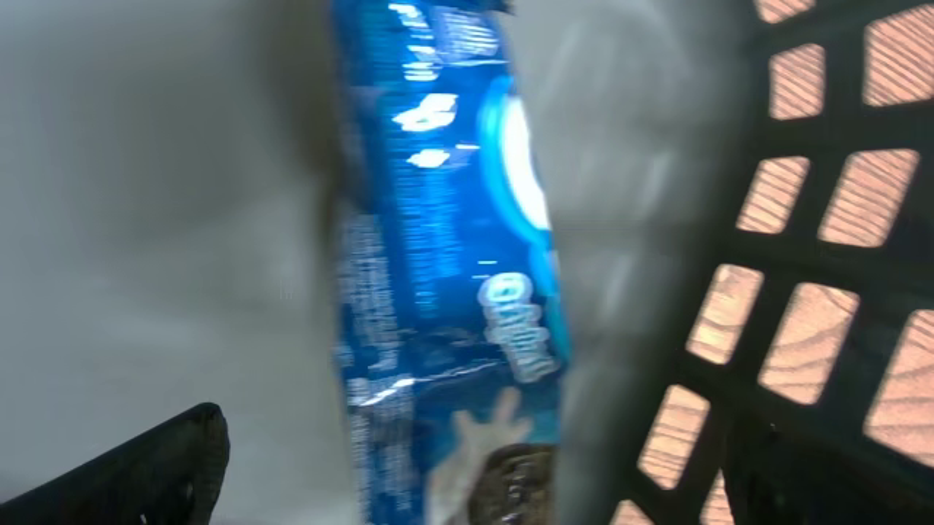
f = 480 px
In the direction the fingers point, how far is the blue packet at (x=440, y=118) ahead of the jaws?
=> Approx. 2.3 cm
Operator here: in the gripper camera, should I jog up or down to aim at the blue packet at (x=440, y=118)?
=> Up
